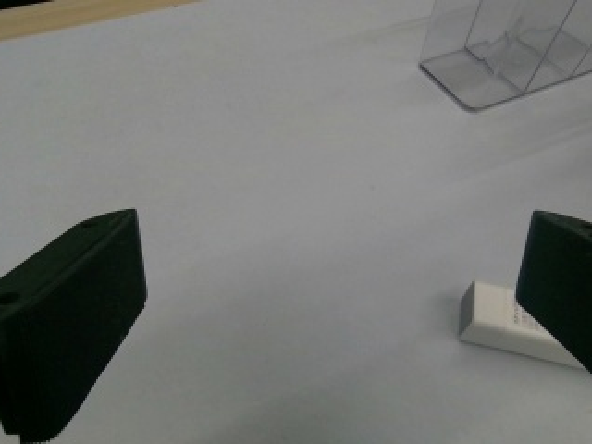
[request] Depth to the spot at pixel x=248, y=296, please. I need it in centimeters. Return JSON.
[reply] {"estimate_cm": 18.0}
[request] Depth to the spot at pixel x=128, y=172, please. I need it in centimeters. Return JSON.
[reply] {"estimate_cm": 22.4}
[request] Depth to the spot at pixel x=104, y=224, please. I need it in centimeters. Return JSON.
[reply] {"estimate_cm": 8.4}
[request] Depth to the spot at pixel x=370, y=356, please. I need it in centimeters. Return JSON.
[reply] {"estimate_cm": 16.4}
